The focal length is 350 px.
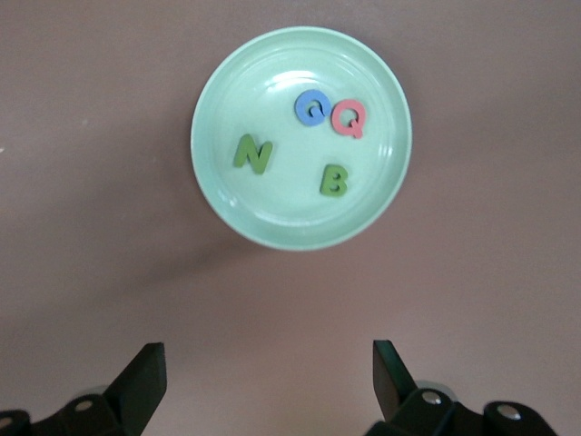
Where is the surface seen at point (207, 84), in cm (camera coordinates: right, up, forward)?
(-7.0, 11.1, 28.7)

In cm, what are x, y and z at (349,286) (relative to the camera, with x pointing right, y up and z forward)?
(6.5, -7.6, 39.9)

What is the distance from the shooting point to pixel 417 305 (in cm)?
41.7

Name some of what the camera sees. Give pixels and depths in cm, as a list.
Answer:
- blue letter [311,111]: 31.8 cm

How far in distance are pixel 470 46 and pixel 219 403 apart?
0.488 m

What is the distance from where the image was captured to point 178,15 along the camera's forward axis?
288 millimetres

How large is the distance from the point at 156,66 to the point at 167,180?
101 mm

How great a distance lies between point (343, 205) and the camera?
13.93 inches

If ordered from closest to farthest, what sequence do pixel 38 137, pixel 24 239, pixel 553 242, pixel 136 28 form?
pixel 136 28 < pixel 38 137 < pixel 24 239 < pixel 553 242

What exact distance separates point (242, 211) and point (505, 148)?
10.71 inches

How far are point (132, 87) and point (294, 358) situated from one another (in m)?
0.343

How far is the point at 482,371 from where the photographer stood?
46.3 centimetres

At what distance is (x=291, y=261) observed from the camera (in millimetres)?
381

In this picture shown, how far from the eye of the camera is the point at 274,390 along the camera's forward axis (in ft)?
1.467

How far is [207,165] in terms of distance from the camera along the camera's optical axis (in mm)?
318

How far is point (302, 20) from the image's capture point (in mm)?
297

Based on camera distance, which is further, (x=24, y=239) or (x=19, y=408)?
(x=19, y=408)

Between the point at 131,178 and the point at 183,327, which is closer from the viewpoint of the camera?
the point at 131,178
